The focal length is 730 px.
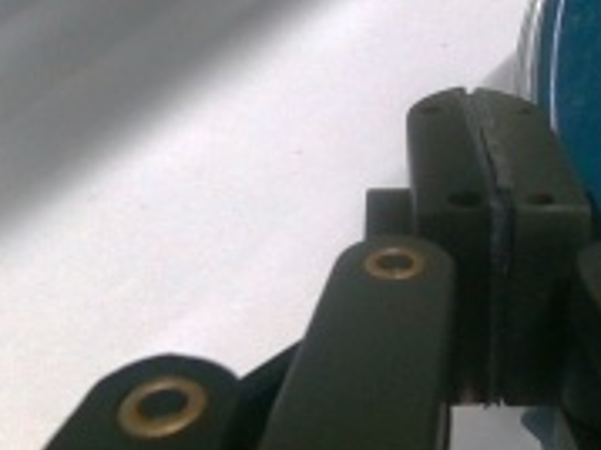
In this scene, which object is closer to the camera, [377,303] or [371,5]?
[377,303]

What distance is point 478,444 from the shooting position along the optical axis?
0.486ft

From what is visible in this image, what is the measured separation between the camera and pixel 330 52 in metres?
0.167

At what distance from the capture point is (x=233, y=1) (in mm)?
170

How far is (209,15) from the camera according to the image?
0.169 metres

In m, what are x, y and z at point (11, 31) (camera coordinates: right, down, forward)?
(-0.062, -0.043, 0.169)

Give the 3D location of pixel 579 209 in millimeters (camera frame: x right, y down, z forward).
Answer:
(31, -2, 77)

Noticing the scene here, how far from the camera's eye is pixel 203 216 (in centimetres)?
16.0

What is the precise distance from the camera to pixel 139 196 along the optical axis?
16.1 cm

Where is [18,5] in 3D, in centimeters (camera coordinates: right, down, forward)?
(-6.1, -4.9, 17.0)

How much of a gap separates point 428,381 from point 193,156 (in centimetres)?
11.0

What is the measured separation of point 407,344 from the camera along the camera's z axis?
6.6cm

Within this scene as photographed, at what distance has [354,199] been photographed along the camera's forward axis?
16.0 cm

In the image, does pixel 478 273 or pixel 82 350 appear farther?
pixel 82 350

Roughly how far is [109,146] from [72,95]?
1.4cm

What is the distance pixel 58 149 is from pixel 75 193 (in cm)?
1.0

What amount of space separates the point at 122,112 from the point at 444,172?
95 mm

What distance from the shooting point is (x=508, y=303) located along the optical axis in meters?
0.083

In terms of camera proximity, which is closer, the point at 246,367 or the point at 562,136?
the point at 562,136

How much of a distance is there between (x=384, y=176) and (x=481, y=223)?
0.080 meters

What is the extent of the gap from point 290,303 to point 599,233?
83mm
